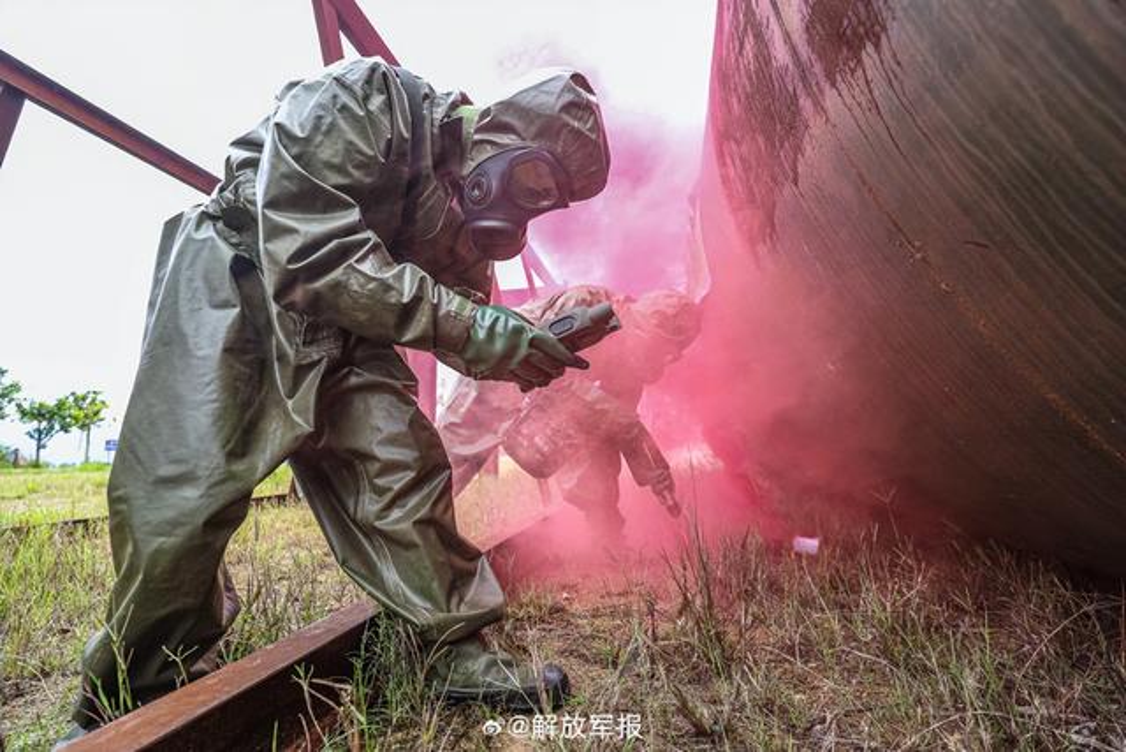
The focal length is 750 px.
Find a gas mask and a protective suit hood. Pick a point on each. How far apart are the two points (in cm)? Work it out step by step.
Gas mask: pixel (511, 198), depth ≈ 147.2 cm
Protective suit hood: pixel (549, 129), depth ≈ 149.5 cm
Difference in the image plane ≈ 16.0 cm
Depth difference = 149.5 - 147.2 = 2.3 cm
Straight-line distance = √(difference in the image plane² + depth difference²) = √(16.0² + 2.3²) = 16.2 cm
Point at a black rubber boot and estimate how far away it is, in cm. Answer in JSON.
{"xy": [495, 678], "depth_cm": 126.9}
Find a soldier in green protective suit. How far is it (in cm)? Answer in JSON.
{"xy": [328, 361], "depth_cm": 129.4}
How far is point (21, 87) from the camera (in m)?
1.842
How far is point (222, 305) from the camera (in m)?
1.283
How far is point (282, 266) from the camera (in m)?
1.167
